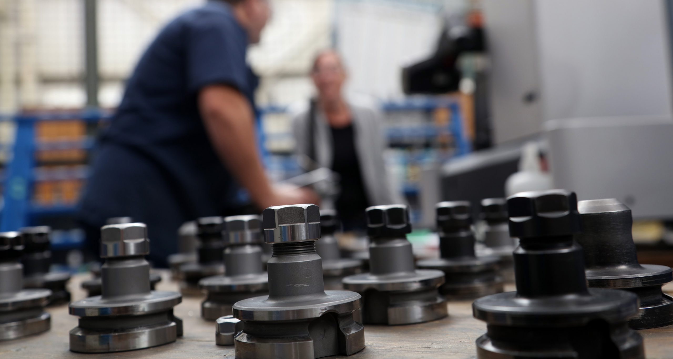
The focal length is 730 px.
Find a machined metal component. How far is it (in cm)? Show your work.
Location: (554, 292)
Endpoints: (522, 192), (576, 358)
Span in pixels = √((576 − 522)² + (358 − 192)²) = 175 px
Physical span ≈ 7.3 cm
Depth = focal length × physical span / span in pixels = 730 × 7.3 / 175 = 30.5 cm
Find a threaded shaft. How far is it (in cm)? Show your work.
Location: (293, 248)
Endpoints: (271, 250), (315, 246)
Span in pixels = √((315 − 271)² + (250 − 246)²) = 44 px
Physical span ≈ 2.2 cm
Depth = focal length × physical span / span in pixels = 730 × 2.2 / 44 = 36.5 cm
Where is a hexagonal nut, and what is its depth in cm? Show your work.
Location: (543, 213)
Endpoints: (509, 215), (578, 213)
Span in pixels = √((578 − 509)² + (215 − 213)²) = 69 px
Physical span ≈ 2.9 cm
Depth = focal length × physical span / span in pixels = 730 × 2.9 / 69 = 30.7 cm
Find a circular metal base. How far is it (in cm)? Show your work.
Location: (555, 308)
Endpoints: (473, 312), (637, 306)
Span in pixels = √((637 − 473)² + (312 − 306)²) = 164 px
Physical span ≈ 6.7 cm
Depth = focal length × physical span / span in pixels = 730 × 6.7 / 164 = 29.8 cm
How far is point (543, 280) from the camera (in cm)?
30.9
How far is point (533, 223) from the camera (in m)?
0.307
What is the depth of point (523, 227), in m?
0.309
